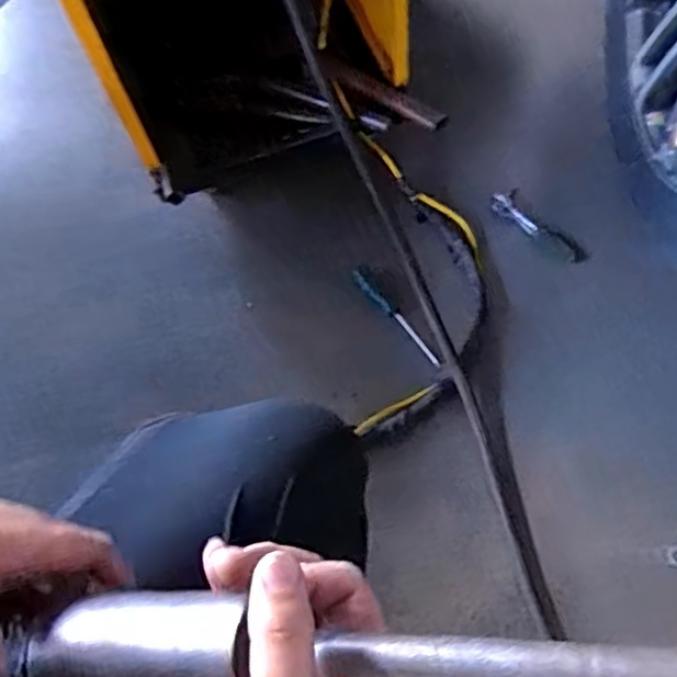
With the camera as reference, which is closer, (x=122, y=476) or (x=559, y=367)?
(x=122, y=476)

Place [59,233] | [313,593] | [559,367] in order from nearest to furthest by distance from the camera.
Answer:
1. [313,593]
2. [559,367]
3. [59,233]

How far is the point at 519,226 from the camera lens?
979 mm

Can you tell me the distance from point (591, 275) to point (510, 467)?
0.996ft

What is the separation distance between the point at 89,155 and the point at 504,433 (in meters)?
0.810

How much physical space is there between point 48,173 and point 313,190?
479 millimetres

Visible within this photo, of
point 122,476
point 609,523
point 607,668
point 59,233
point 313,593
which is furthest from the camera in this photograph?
point 59,233

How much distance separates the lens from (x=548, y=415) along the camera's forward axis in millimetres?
882

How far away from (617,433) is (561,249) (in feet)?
0.888

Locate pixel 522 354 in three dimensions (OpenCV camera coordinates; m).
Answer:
(0.246, 0.022, 0.919)

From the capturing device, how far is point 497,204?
999 mm

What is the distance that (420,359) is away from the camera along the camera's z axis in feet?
3.021

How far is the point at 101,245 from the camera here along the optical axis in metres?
1.091

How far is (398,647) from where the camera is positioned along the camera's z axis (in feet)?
1.016

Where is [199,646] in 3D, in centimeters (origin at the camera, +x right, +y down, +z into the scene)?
(-6.5, 14.5, 34.4)

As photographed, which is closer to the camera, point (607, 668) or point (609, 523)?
point (607, 668)

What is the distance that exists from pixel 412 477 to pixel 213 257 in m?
0.441

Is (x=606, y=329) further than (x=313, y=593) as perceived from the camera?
Yes

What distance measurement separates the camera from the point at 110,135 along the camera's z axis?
1.164m

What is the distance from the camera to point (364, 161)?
3.361 ft

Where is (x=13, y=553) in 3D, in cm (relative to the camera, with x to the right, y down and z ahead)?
(-16.5, 11.0, 37.9)

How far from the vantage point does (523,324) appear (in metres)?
0.938

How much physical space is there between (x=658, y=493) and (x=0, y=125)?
1.202 meters
